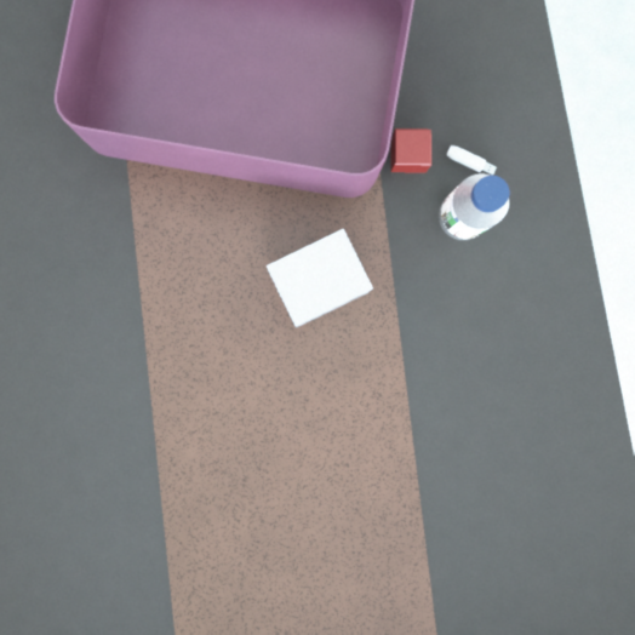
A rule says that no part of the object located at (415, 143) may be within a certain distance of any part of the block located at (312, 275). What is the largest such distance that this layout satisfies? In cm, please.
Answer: 8.3 cm.
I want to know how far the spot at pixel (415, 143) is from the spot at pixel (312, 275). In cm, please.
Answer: 16.5 cm.
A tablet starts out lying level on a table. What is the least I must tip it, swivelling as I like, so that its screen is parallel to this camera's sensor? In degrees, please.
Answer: 3°.
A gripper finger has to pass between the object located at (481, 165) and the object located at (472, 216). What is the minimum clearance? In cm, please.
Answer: 2.2 cm.
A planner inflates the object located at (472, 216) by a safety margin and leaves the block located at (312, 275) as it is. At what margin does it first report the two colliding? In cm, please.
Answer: 9.5 cm.
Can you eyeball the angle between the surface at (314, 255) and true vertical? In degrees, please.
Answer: 90°.
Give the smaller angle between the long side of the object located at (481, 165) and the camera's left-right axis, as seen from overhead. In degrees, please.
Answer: 26°.
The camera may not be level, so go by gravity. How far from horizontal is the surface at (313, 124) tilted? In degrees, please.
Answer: 0°.
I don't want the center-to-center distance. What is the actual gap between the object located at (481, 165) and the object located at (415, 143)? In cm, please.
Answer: 2.0 cm.
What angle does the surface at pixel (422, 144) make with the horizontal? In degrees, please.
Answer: 0°.
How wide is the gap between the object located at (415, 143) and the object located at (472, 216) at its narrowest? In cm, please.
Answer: 3.3 cm.
